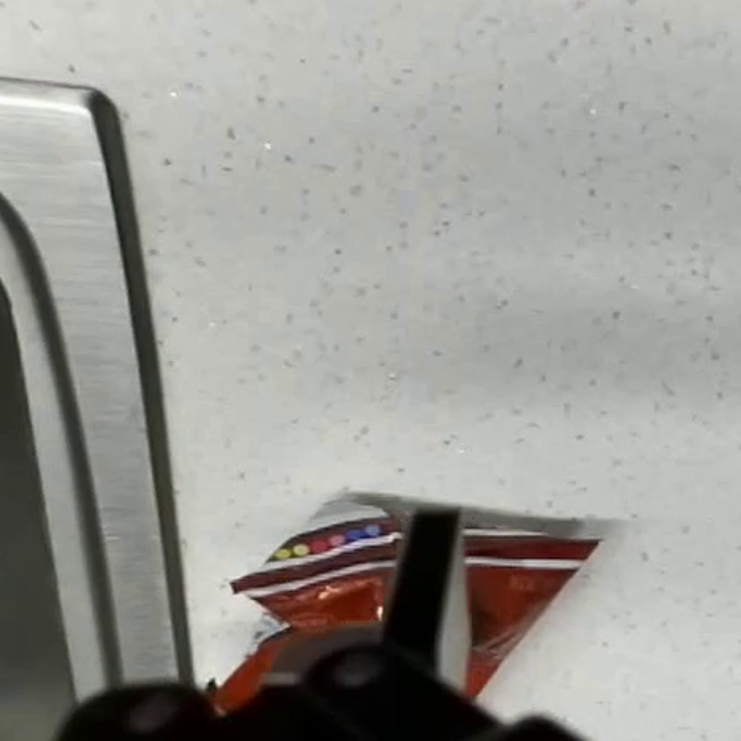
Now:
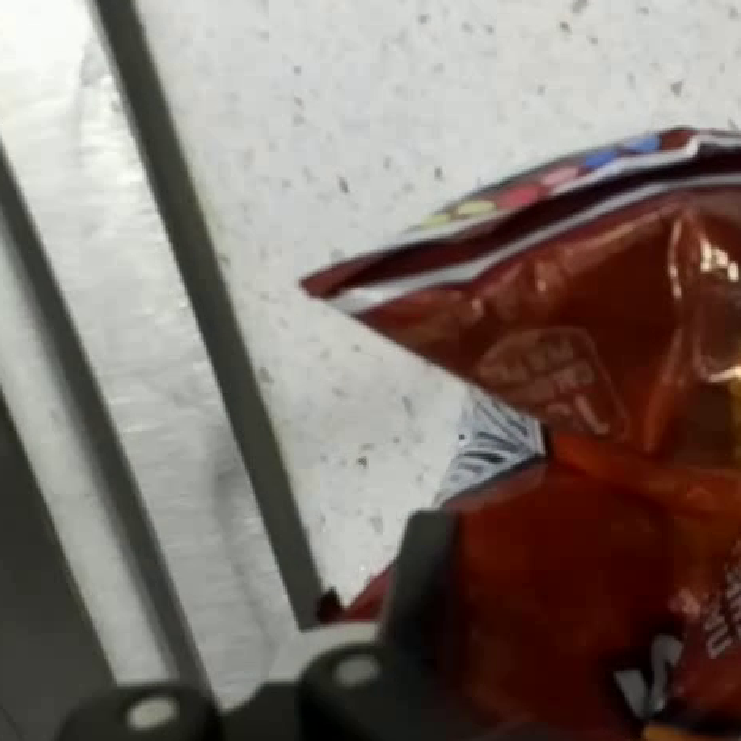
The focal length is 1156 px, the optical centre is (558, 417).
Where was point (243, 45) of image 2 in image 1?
[208, 413]
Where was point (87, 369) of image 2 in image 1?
[96, 525]
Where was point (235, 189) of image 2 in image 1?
[189, 466]
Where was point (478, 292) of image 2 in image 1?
[297, 596]
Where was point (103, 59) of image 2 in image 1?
[141, 409]
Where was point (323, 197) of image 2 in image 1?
[230, 478]
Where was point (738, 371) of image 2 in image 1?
hidden
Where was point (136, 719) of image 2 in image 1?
on the gripper
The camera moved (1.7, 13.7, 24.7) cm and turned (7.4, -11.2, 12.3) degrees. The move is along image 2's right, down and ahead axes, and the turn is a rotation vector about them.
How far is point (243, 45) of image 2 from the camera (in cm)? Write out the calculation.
Match in image 1: (208, 413)
Lens distortion: small
With the camera's turn undone = (208, 413) rotated by (-7.4, 11.2, -12.3) degrees = (463, 609)
Parallax in y = 609 - 45 = 564 px
Pixels from centre = 609 - 417 = 192 px
Depth = (focal length * move down - pixels from centre * move ahead) / parallax = (1156 * 13.7 - 192 * 24.7) / 564 = (15837.2 - 4742.4) / 564 = 11094.8 / 564 = 19.7 cm
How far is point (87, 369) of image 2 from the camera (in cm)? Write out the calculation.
Match in image 1: (96, 525)
Lens distortion: small
With the camera's turn undone = (96, 525) rotated by (-7.4, 11.2, -12.3) degrees = (380, 738)
Parallax in y = 738 - 369 = 369 px
Pixels from centre = 738 - 417 = 321 px
Depth = (focal length * move down - pixels from centre * move ahead) / parallax = (1156 * 13.7 - 321 * 24.7) / 369 = (15837.2 - 7928.7) / 369 = 7908.5 / 369 = 21.4 cm
